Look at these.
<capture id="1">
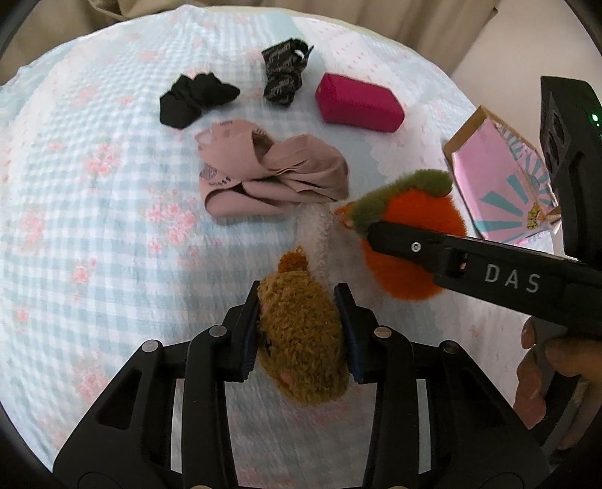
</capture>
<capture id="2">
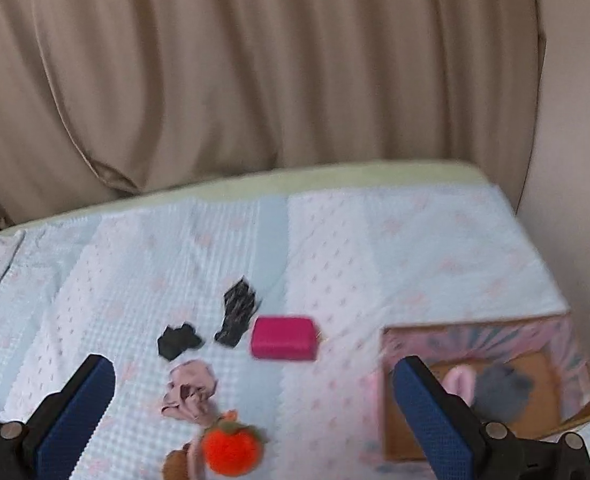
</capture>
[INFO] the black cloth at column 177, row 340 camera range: 0.510 metres.
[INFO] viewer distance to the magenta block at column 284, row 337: 0.472 metres.
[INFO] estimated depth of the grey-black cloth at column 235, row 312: 0.537 metres.
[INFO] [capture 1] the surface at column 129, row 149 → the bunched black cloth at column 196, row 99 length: 0.077 metres.
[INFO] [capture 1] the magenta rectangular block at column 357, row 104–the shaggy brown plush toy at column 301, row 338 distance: 0.228 metres.
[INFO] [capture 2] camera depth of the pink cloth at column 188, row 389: 0.426 metres.
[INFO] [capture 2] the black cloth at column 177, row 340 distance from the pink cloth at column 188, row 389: 0.107 metres.
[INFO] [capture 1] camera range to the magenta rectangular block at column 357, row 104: 0.207 metres.
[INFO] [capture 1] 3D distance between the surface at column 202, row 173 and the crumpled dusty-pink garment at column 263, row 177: 0.047 metres.
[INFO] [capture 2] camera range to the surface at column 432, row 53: 0.711 metres.
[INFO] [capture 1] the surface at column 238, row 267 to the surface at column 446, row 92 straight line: 0.727 metres.
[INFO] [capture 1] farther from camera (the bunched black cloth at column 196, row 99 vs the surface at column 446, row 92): The surface at column 446, row 92.
